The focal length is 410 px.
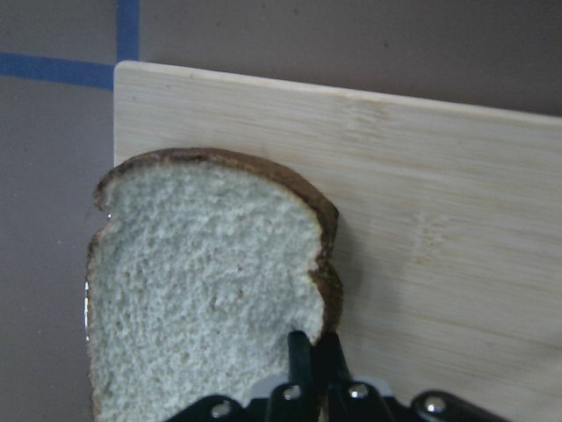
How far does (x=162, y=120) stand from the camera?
0.514 ft

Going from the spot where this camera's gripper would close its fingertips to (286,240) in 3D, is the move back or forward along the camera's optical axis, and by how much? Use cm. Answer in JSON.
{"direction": "back", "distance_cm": 2.3}

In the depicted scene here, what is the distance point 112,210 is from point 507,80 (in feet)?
0.47

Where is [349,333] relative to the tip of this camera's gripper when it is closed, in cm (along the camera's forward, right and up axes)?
(0.1, 1.4, 0.9)

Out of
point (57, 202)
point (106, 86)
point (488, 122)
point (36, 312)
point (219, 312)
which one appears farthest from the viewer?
point (36, 312)

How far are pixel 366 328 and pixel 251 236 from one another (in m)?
0.06

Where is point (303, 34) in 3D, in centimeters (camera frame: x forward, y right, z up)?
(14.5, 0.7, 6.3)

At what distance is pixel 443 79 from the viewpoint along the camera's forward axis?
137mm

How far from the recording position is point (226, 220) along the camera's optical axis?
0.460 feet

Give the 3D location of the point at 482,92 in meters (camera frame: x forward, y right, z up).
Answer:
(0.135, 0.066, 0.039)

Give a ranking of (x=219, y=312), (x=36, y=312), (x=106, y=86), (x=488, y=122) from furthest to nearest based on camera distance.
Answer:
1. (x=36, y=312)
2. (x=106, y=86)
3. (x=219, y=312)
4. (x=488, y=122)

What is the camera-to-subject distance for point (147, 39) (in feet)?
0.53

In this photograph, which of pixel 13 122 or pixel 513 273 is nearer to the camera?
pixel 513 273

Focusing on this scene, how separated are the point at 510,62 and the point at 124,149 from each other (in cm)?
14.2

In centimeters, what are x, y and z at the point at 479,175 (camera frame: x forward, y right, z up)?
(13.4, 6.5, 1.2)

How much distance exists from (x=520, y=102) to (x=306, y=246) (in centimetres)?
8.4

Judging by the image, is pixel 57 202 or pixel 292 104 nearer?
pixel 292 104

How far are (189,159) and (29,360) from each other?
0.18 meters

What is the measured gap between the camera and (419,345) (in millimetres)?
156

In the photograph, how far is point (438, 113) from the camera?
0.13 meters

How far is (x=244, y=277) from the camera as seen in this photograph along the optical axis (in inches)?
5.69

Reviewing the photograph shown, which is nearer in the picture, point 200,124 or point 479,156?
point 479,156

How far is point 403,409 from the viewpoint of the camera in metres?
0.11

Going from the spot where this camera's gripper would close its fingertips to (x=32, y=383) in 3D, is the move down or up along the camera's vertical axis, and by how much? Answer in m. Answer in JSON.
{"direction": "down", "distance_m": 0.043}

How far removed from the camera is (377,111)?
13.6cm

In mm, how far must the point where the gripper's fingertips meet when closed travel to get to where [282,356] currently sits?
17

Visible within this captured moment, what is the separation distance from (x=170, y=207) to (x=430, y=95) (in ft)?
0.32
